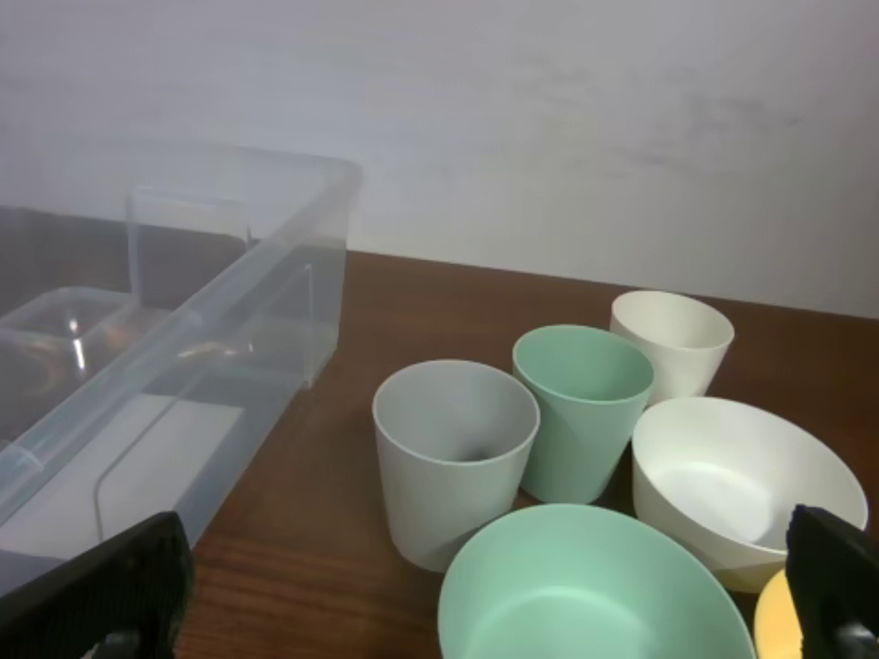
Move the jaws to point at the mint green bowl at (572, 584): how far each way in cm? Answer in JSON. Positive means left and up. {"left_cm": -5, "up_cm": -15}
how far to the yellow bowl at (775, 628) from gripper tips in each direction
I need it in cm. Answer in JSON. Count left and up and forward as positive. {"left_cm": -12, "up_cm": -13, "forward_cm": 9}
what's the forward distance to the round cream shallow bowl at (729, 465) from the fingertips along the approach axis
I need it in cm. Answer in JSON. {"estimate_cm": 23}
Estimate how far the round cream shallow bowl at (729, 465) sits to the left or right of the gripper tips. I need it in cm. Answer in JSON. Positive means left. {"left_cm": -16}
